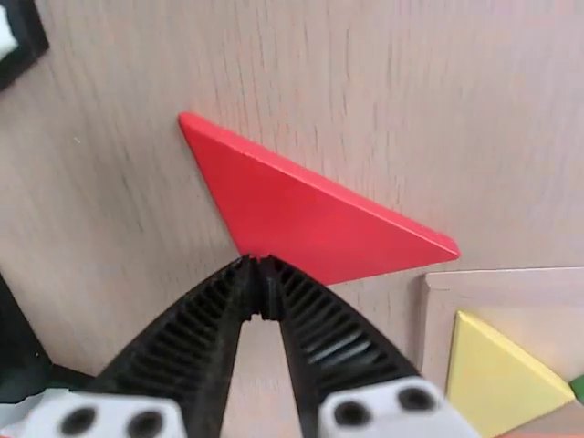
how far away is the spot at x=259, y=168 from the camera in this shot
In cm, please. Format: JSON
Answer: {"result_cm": 12.3}
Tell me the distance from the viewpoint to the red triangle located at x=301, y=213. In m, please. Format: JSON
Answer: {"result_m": 0.132}
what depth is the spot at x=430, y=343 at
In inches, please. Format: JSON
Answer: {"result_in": 6.3}
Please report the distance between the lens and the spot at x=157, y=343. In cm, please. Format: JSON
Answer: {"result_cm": 9.1}
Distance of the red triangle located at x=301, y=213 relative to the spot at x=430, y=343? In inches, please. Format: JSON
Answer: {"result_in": 3.0}
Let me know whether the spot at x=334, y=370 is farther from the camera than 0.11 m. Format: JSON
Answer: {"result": false}
